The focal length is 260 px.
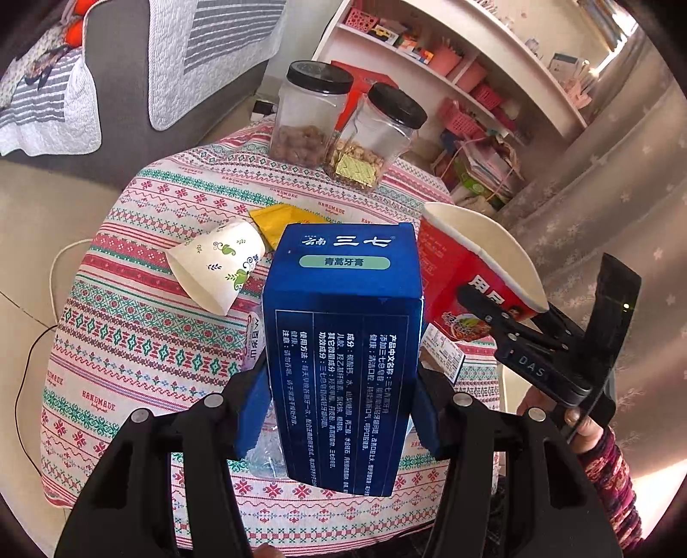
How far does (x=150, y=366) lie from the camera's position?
0.629 feet

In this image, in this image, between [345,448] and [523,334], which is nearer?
[345,448]

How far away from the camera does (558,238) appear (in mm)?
632

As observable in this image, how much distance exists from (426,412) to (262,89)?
126.8 cm

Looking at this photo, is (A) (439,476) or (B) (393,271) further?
(A) (439,476)

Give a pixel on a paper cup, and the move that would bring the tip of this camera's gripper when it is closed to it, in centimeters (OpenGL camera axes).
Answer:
(215, 266), offset (-10.9, 5.0, -8.5)

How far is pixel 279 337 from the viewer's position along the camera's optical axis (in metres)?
0.093

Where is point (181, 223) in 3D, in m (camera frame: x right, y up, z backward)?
(-0.184, 0.071, -0.266)

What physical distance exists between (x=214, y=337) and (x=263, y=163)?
10.78 inches

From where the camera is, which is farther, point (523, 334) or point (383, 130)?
point (383, 130)

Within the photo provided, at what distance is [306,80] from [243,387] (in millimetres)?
346

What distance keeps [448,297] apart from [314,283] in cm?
16.1

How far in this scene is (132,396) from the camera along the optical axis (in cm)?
17.0

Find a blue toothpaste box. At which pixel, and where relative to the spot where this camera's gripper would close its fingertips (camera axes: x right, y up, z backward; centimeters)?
(344, 335), offset (0.2, 1.7, 4.1)

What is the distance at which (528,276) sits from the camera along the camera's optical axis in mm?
191

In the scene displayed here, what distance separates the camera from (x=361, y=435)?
0.097 meters

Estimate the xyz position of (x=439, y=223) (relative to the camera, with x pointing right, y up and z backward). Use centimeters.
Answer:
(8.1, 4.9, -20.0)

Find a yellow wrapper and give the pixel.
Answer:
[284, 223]

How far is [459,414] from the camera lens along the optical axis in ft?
0.222

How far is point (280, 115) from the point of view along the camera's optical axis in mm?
311
